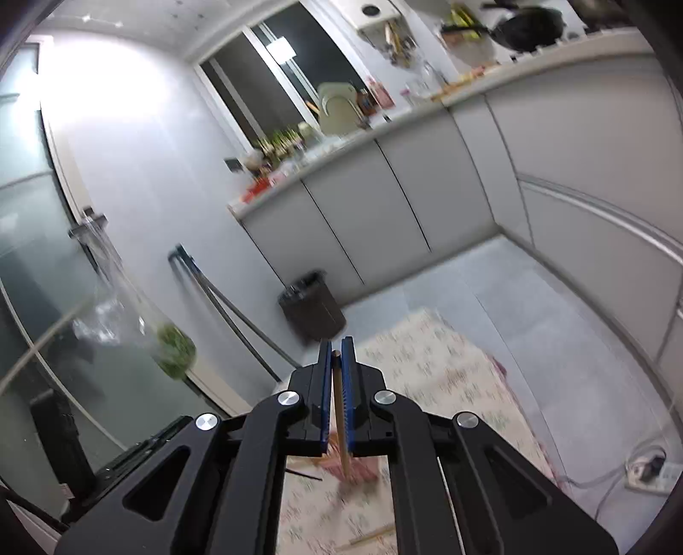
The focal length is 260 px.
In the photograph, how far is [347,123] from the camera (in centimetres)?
139.2

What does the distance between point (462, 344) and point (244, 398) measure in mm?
732

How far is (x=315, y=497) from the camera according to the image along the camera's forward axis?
38.5 centimetres

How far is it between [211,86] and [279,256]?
5.111 ft

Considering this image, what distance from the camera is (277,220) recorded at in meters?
1.307

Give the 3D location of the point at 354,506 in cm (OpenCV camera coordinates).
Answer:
(3.0, 39.8, 34.1)

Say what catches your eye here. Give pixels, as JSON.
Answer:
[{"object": "light chopstick", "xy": [340, 410]}]

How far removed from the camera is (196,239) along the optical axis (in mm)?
953

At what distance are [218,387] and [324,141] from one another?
1609mm

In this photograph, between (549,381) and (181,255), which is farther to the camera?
(181,255)

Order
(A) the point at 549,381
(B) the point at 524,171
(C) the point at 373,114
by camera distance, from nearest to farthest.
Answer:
(A) the point at 549,381, (B) the point at 524,171, (C) the point at 373,114

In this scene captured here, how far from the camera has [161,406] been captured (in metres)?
0.448

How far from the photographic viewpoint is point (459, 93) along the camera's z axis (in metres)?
0.741

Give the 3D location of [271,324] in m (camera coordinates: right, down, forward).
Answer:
(-0.311, 0.198, 1.206)

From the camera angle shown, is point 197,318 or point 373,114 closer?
point 197,318

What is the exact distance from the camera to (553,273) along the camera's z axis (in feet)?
2.651

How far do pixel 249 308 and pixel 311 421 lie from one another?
1.105 metres

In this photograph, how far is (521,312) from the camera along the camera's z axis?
0.784 m
